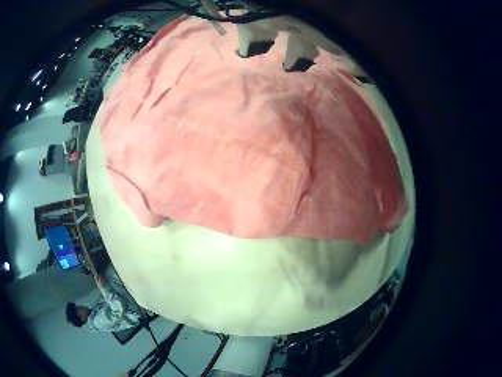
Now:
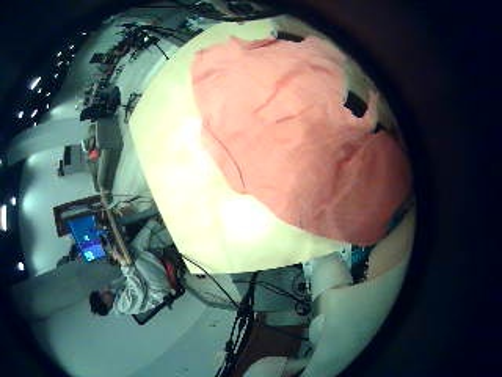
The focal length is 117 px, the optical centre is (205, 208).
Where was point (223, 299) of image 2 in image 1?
hidden
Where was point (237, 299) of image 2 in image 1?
hidden
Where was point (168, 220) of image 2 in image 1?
[110, 256]
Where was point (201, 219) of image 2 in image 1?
[127, 267]
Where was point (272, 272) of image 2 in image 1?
hidden
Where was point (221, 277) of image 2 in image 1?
hidden
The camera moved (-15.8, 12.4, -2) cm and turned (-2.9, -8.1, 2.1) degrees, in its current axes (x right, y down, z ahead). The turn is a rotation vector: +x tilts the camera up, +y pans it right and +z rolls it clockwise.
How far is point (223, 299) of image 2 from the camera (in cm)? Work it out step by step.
Same point in image 1: hidden, so can't triangulate
Depth ≈ 141.6 cm
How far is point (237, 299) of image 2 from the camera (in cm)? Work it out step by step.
Same point in image 1: hidden, so can't triangulate
Depth ≈ 125.3 cm
